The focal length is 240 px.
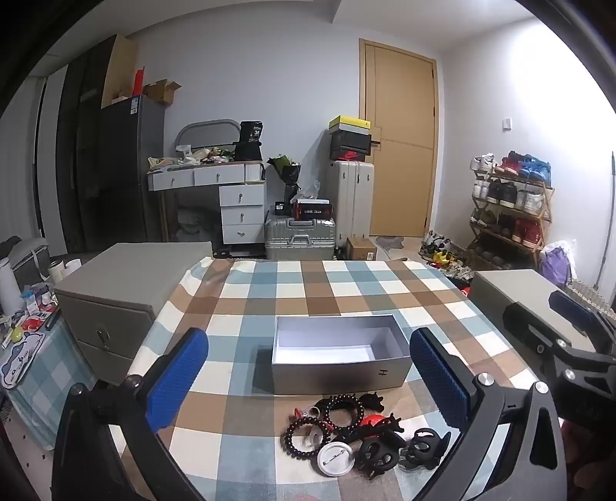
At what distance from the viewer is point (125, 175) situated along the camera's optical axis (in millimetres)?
1409

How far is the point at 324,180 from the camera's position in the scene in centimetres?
211.1

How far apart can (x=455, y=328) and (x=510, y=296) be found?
7.65 inches

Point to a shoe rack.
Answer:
(512, 208)

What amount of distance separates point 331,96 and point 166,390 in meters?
2.371

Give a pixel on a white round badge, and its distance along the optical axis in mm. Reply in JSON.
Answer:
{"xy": [333, 459], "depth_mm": 188}

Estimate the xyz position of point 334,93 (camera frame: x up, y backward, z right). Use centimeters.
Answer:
(158.7, -178.9, 24.2)

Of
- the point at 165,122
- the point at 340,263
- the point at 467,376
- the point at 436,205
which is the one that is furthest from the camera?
the point at 436,205

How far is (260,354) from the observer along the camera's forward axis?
0.351 metres

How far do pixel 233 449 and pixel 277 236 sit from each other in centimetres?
143.2

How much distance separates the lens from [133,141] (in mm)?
1302

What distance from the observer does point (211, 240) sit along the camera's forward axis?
1.868 meters

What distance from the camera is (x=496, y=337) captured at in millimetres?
364

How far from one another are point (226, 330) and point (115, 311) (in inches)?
10.35

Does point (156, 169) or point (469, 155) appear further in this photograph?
point (469, 155)

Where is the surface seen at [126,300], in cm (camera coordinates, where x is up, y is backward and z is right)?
(-7.4, -36.9, -36.7)

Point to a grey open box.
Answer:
(339, 360)

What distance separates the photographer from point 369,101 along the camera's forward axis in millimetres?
1852

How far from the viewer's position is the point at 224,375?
0.303 meters

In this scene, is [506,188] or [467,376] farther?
[506,188]
